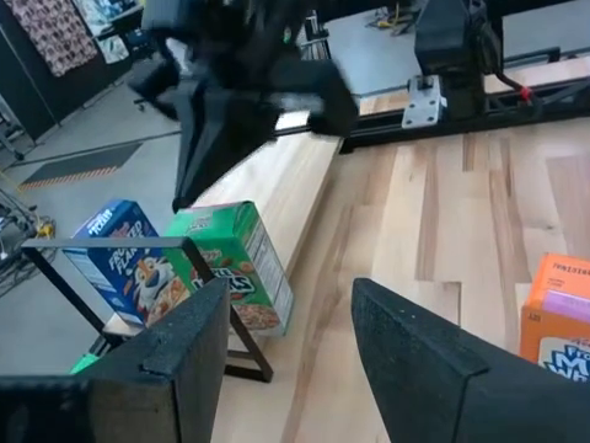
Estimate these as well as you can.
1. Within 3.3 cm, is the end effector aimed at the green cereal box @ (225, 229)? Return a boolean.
False
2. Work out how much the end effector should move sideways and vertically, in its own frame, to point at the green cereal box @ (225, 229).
Left: 3.2 cm, down: 4.6 cm
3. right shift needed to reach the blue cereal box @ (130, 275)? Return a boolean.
False
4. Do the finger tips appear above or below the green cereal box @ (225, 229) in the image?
Below
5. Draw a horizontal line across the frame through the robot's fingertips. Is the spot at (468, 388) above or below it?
Below
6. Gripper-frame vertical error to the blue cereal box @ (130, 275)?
Down: 12.1 cm
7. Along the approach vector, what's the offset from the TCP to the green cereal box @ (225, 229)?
17.3 cm
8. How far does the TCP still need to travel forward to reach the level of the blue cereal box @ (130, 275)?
24.7 cm
